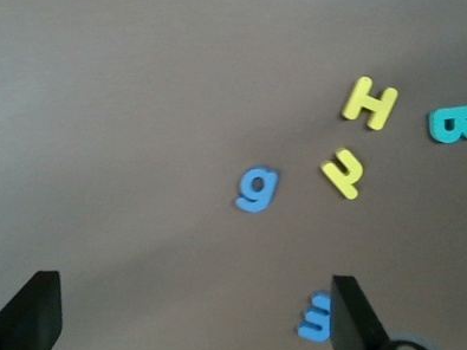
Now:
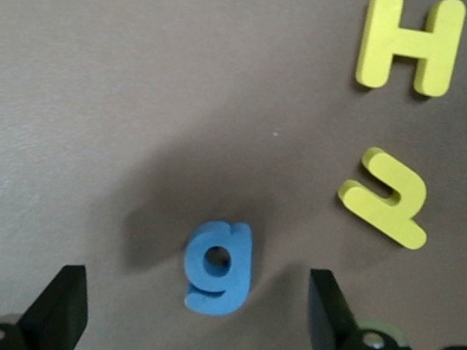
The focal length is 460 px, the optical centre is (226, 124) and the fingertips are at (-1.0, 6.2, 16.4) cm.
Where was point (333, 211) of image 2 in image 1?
[317, 173]
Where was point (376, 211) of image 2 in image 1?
[337, 177]
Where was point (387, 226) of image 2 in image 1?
[340, 185]
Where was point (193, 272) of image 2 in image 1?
[244, 187]
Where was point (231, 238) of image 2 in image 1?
[266, 174]
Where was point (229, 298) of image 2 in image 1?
[259, 204]
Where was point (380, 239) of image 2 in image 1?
[335, 191]
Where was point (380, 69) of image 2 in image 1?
[354, 111]
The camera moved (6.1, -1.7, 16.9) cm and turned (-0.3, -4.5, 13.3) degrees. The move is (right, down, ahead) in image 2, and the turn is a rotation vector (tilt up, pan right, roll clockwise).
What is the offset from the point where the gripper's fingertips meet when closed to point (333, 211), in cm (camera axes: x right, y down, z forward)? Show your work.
Same point in image 1: (317, 173)
Lens distortion: small
With the camera's turn undone = (317, 173) rotated by (0.3, 4.5, -13.3) degrees = (364, 145)
Parallax in y = 145 - 211 = -66 px
Pixels from centre = 145 - 124 = 21 px
Depth = (focal length * move down - pixels from centre * move ahead) / parallax = (460 * (-1.7) - 21 * 16.9) / (-66) = (-782 - 354.9) / (-66) = -1136.9 / (-66) = 17.2 cm
Right of the camera = (x - centre x) * depth / focal length = (333 - 226) * 17.2 / 460 = 4.0 cm
Down from the camera = (y - centre y) * depth / focal length = (211 - 124) * 17.2 / 460 = 3.3 cm
From the fingertips = (right, down, depth) - fingertips = (4.0, 3.3, 17.2) - (-1.0, 6.2, 16.4) = (5.0, -2.9, 0.8) cm
Would closing now pinch that exact spot? no
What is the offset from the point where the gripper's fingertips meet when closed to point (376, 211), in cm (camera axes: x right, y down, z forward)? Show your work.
Same point in image 1: (337, 177)
Lens distortion: small
With the camera's turn undone = (337, 177) rotated by (0.3, 4.5, -13.3) degrees = (385, 144)
Parallax in y = 144 - 211 = -67 px
Pixels from centre = 144 - 124 = 20 px
Depth = (focal length * move down - pixels from centre * move ahead) / parallax = (460 * (-1.7) - 20 * 16.9) / (-67) = (-782 - 338) / (-67) = -1120 / (-67) = 16.7 cm
Right of the camera = (x - centre x) * depth / focal length = (376 - 226) * 16.7 / 460 = 5.4 cm
Down from the camera = (y - centre y) * depth / focal length = (211 - 124) * 16.7 / 460 = 3.2 cm
From the fingertips = (right, down, depth) - fingertips = (5.4, 3.2, 16.7) - (-1.0, 6.2, 16.4) = (6.4, -3.0, 0.3) cm
Would closing now pinch that exact spot? no
